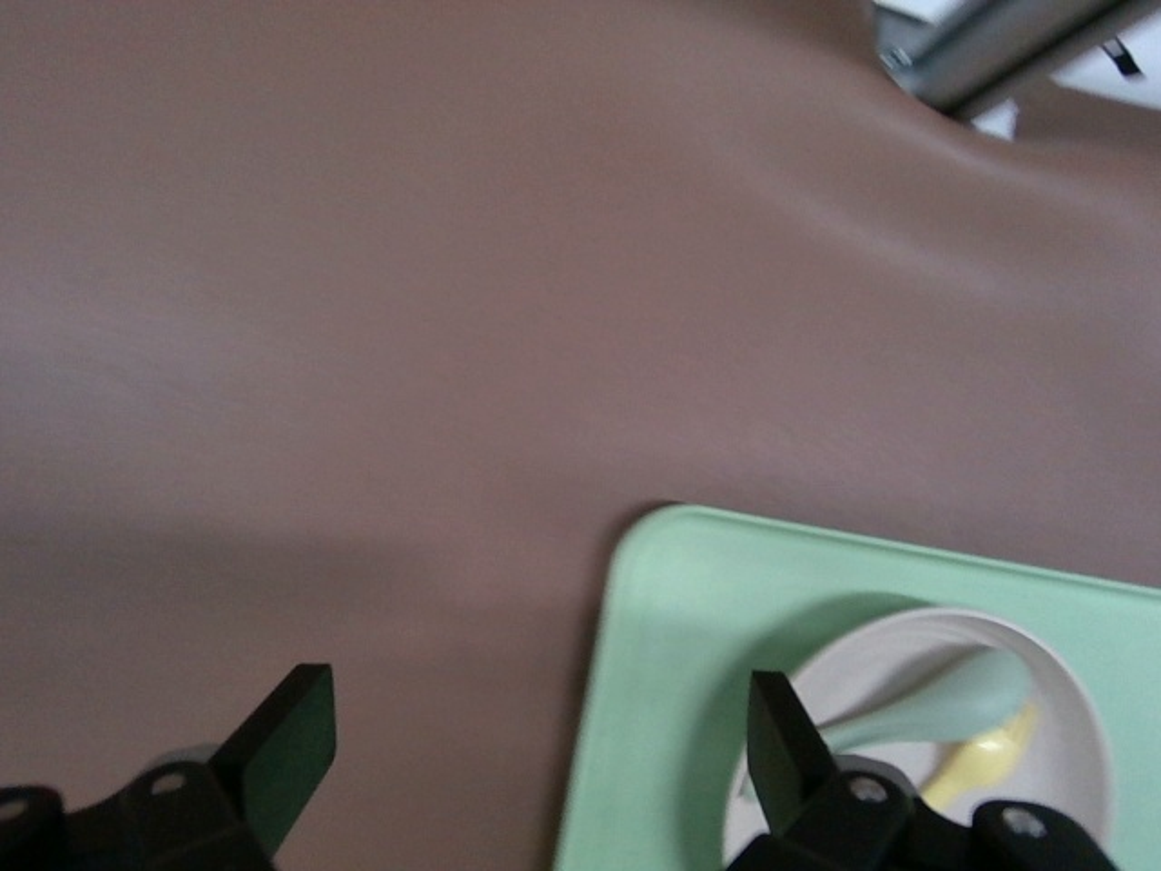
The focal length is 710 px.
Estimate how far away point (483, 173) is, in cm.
30.3
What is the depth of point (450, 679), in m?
0.303
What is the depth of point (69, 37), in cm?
27.2
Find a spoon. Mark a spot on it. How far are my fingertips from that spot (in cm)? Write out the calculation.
Where the fingertips would meet: pixel (542, 709), depth ~ 16.4 cm
Spoon: pixel (985, 761), depth ~ 33.1 cm
Forward = object depth - fingertip depth = 33.1 - 16.4 = 16.7 cm
Right of the fingertips ~ 20.0 cm
Down from the fingertips ~ 8.9 cm
Total distance = sqrt(forward**2 + right**2 + down**2) = sqrt(16.7**2 + 20.0**2 + 8.9**2) = 27.5 cm
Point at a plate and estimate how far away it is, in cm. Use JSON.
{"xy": [889, 654], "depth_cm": 32.6}
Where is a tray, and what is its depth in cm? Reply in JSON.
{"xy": [719, 594], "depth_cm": 32.2}
